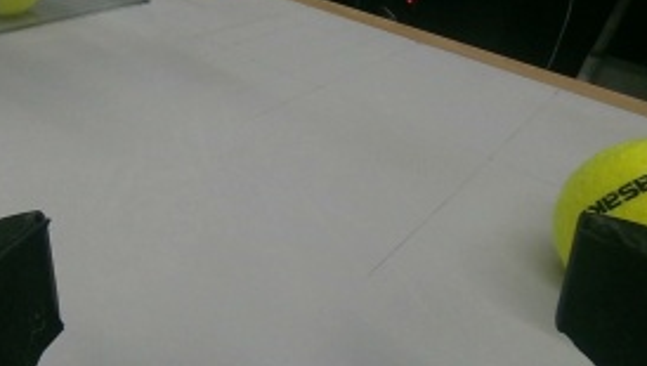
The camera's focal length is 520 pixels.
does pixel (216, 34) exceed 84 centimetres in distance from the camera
no
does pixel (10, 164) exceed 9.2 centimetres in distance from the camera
yes
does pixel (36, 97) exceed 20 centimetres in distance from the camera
yes
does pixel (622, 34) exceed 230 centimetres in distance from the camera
no
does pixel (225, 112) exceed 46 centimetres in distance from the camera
no
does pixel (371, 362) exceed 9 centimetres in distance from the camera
yes
